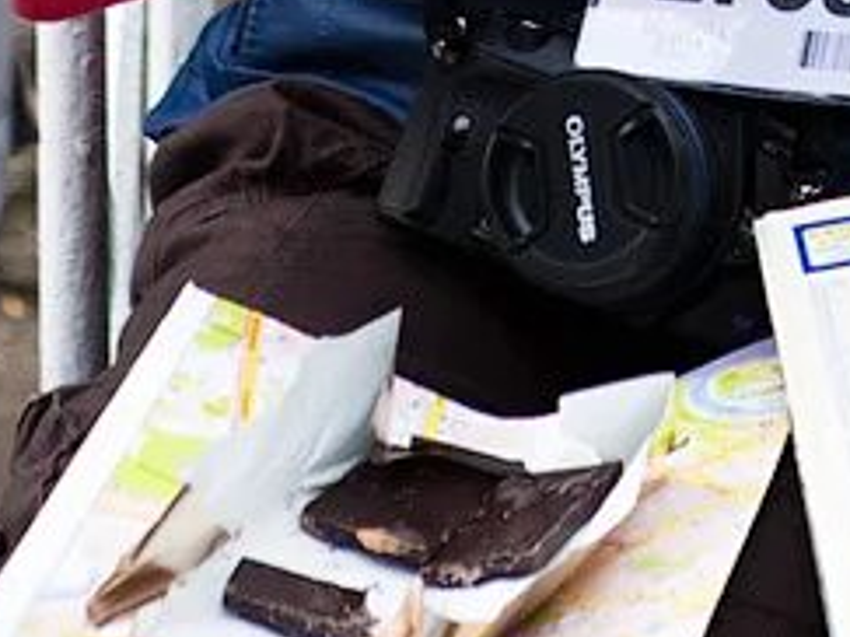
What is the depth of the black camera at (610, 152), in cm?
436.3
